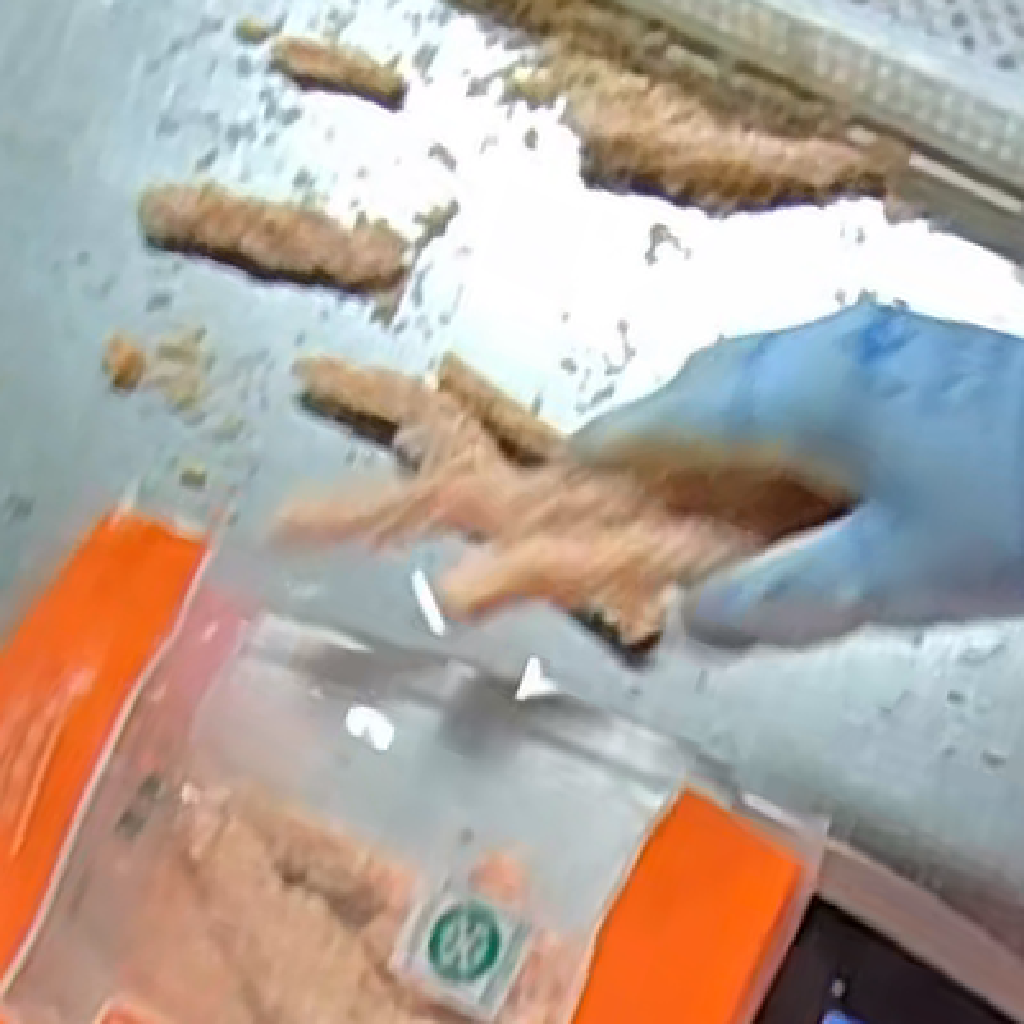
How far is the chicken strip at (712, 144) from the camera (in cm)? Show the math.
Endpoints: (551, 68), (888, 182)
True size: about 12.6 cm
Size in the image = sqrt((888 - 551)^2 + (182 - 68)^2) = 356 px
Focal length: about 1850 px
Depth = focal length * true size / size in the image = 1850 * 12.6 / 356 = 65.5 cm
